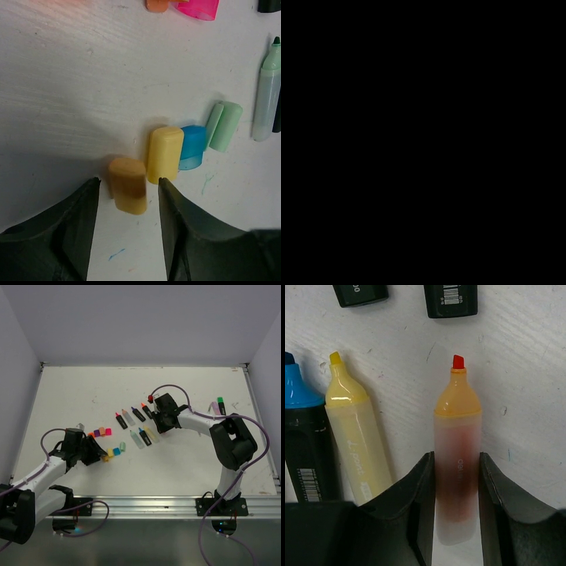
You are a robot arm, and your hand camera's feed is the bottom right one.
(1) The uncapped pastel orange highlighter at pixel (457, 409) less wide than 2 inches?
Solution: yes
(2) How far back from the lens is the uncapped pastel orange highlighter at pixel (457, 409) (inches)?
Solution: 4.7
